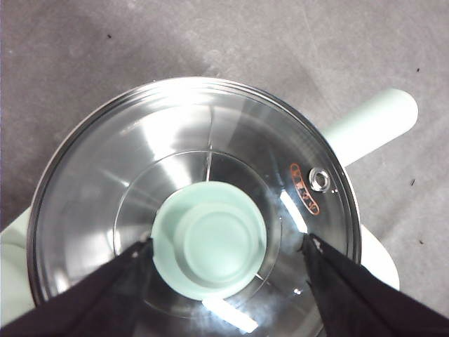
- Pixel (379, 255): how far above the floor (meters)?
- 0.056m
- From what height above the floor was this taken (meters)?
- 0.301m
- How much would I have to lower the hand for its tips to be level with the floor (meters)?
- 0.177m
